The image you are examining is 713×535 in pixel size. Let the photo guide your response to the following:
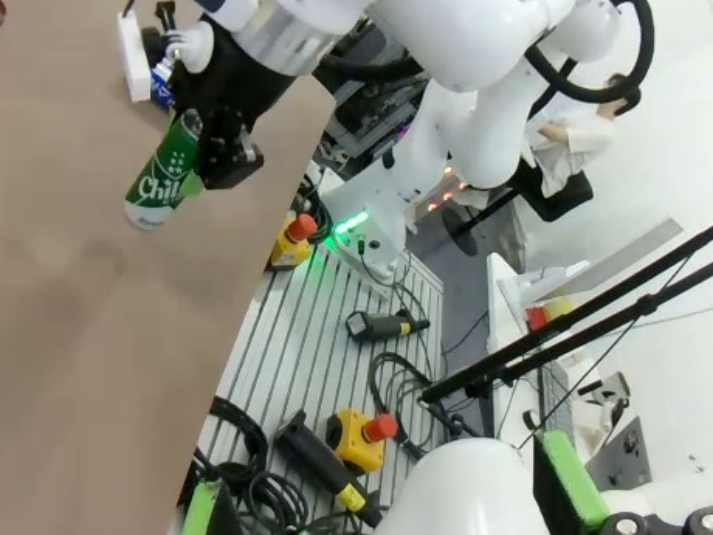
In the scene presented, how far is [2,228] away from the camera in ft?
1.544

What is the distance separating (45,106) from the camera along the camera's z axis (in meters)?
0.583

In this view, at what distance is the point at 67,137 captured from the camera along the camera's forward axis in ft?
1.953

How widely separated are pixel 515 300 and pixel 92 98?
93.1 cm

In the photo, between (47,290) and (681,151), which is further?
(681,151)

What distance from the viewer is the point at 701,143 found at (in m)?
2.391

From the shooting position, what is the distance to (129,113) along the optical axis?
0.706 meters

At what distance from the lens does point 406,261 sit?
44.44 inches

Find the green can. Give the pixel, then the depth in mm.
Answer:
(160, 176), 482 mm

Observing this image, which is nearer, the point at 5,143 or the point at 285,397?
the point at 5,143

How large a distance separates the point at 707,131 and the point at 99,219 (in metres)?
2.814

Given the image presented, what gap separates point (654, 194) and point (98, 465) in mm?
2663

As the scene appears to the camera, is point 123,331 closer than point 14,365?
No

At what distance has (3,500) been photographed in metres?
0.356

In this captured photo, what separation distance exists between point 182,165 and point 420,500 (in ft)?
1.109

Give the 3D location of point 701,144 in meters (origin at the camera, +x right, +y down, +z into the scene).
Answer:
(1.705, -0.619, 2.384)

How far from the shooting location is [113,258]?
0.580m

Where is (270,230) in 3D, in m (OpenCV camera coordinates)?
(-0.132, -0.057, 0.854)
